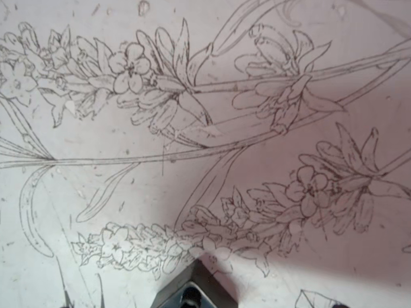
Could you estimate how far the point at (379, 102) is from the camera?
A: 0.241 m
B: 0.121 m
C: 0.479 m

B

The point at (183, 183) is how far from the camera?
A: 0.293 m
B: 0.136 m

B

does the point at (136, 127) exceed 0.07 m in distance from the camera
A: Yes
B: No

A

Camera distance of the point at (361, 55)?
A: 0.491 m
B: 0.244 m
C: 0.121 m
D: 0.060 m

C

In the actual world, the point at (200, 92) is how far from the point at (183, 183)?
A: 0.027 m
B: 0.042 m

B

